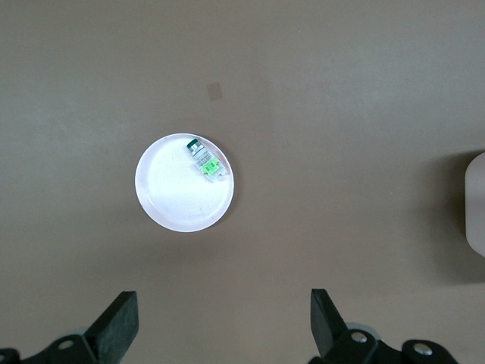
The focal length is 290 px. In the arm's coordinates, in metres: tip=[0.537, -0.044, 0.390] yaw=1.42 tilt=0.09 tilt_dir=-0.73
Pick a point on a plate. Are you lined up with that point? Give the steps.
Plate: pixel (177, 196)
Going straight down, the gripper lands at: (249, 184)
Offset right in the image: about -0.138 m
Offset up in the image: about -0.022 m
Image right, in the arm's axes = (cos(yaw), sin(yaw)) = (cos(1.42), sin(1.42)) = (0.150, 0.989)
Image up, in the arm's axes = (-sin(yaw), cos(yaw)) = (-0.989, 0.150)
Move = offset right * image right + offset up * image up = -0.138 * (0.150, 0.989) + (-0.022) * (-0.989, 0.150) = (0.001, -0.140) m
Target = tip + move = (0.537, -0.044) + (0.001, -0.140) = (0.538, -0.184) m
Distance to move = sqrt(0.001^2 + (-0.140)^2) = 0.140 m
Lined up (within 0.02 m)? 0.140 >= 0.02, so no
